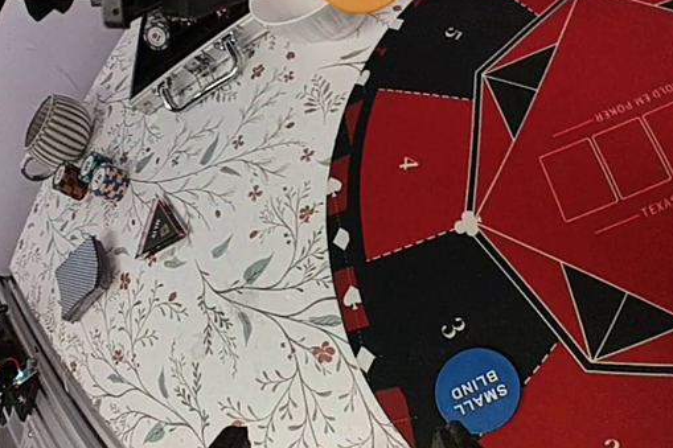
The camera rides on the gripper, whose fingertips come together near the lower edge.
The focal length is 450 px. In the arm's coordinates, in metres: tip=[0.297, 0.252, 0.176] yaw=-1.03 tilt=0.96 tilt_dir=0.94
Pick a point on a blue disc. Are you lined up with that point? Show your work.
Blue disc: pixel (479, 385)
Spot straight below the gripper: (483, 412)
Offset right in the picture ≈ -0.002 m
Offset up in the picture ≈ 0.015 m
Picture right, in the arm's axes = (cos(yaw), sin(yaw)) = (cos(-1.03), sin(-1.03)) = (0.515, -0.857)
Picture up, in the arm's axes = (-sin(yaw), cos(yaw)) = (0.857, 0.515)
Move = offset right × picture right + offset up × picture up = -0.002 × (0.515, -0.857) + 0.015 × (0.857, 0.515) = (0.012, 0.009) m
Target = tip + move = (0.297, 0.252) + (0.012, 0.009) = (0.309, 0.261) m
Distance to move = √(0.012² + 0.009²) = 0.015 m
Lined up (within 0.02 m)? 0.015 < 0.02, so yes
